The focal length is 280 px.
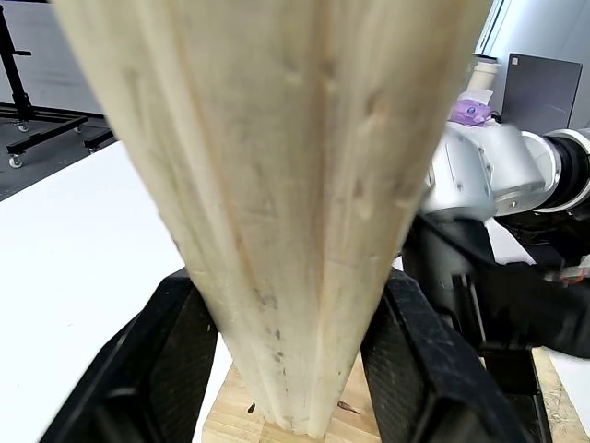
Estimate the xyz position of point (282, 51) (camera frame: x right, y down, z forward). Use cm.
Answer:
(-0.1, -2.2, 3.2)

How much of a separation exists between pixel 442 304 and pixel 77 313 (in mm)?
257

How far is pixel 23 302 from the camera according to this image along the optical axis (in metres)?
0.219

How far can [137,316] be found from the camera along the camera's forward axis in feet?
0.201

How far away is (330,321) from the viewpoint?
0.063m

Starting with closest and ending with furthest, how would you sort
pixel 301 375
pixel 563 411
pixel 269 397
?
pixel 301 375 < pixel 269 397 < pixel 563 411

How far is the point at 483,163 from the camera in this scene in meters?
0.171

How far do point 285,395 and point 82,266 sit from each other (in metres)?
0.246

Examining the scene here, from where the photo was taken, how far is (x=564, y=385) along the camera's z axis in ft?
0.770

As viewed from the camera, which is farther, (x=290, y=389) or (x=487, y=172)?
(x=487, y=172)

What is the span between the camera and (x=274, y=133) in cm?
3.8

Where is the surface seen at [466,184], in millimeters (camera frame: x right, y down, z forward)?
(97, -33, 159)

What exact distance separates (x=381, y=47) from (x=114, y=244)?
0.317m

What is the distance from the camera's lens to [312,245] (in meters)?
0.050

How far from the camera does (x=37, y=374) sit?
18.2cm

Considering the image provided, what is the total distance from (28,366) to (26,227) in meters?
0.163

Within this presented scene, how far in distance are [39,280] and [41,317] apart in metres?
0.043

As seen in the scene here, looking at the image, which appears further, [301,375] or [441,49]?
[301,375]

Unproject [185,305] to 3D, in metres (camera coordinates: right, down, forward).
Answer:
(-0.025, 0.014, 0.063)

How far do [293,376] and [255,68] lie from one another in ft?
0.261

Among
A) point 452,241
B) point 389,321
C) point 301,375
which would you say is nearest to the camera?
point 389,321

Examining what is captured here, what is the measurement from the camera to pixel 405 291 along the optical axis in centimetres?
6.5

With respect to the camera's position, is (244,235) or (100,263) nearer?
(244,235)
